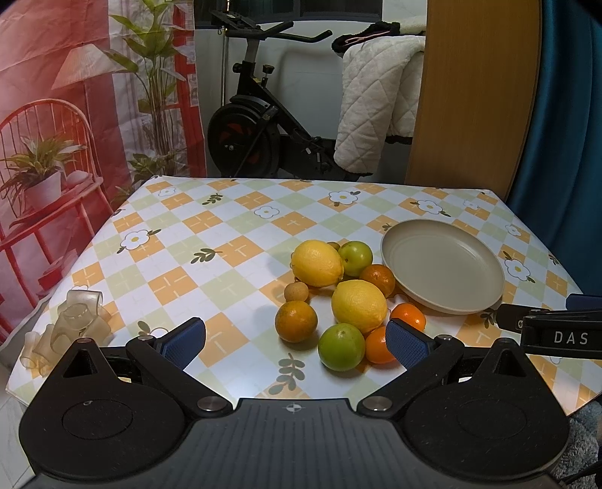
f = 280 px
**Which one is closer to the lens, pixel [403, 273] or pixel [87, 301], in this image?**
Pixel [87, 301].

**Work out how much farther pixel [136, 56] lies from the camera than pixel [187, 395] does. [m] Roughly is fine.**
0.61 metres.

**Looking at this photo, is pixel [481, 243] farther from the camera than pixel [65, 364]? True or false?**
True.

**Camera distance of pixel [226, 149], in m? Roughly is fine.**
1.40 metres.

